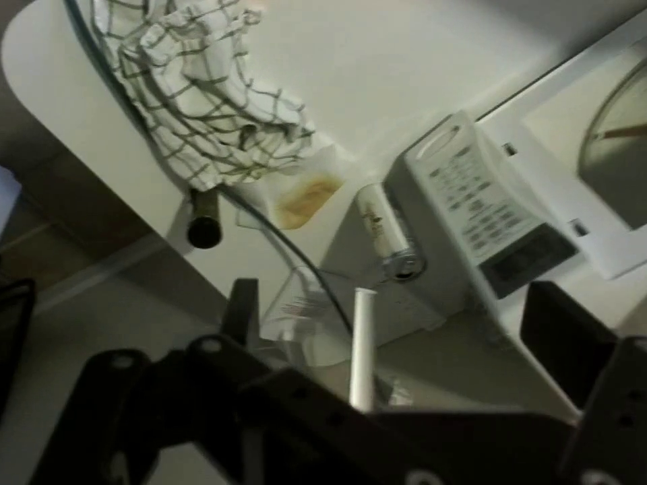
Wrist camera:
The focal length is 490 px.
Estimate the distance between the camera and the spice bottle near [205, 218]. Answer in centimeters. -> 61.0cm
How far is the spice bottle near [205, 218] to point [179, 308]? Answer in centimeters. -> 81.2cm
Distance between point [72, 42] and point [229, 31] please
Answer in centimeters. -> 17.1cm
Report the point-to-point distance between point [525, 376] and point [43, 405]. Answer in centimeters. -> 129.9cm
